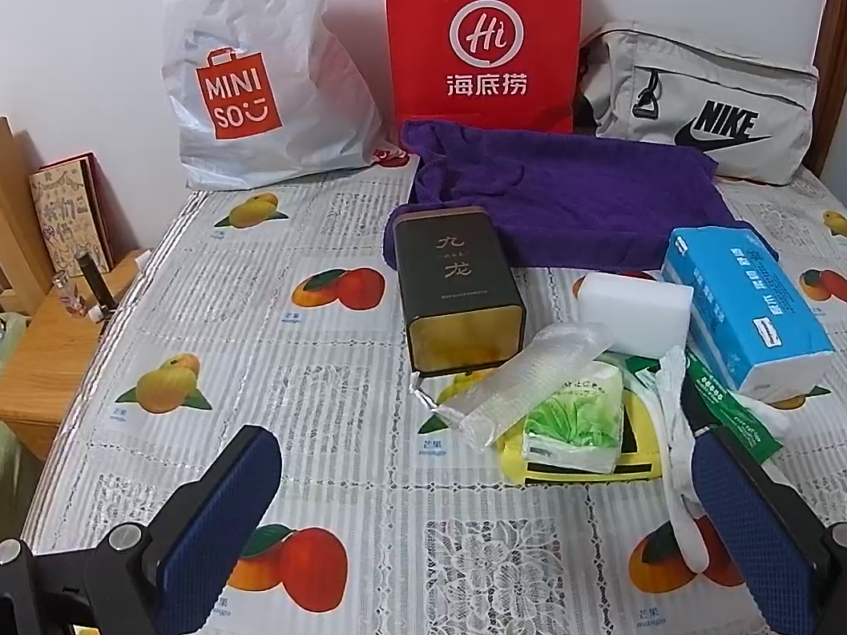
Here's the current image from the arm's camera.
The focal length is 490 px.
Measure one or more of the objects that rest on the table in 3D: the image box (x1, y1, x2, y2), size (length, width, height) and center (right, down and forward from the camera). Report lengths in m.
white plastic bag: [434, 322, 611, 449], [0.118, 0.046, 0.055], [0.070, 0.045, 0.311] m
white sponge: [578, 273, 693, 359], [0.081, 0.031, 0.071], [0.146, 0.007, 0.331] m

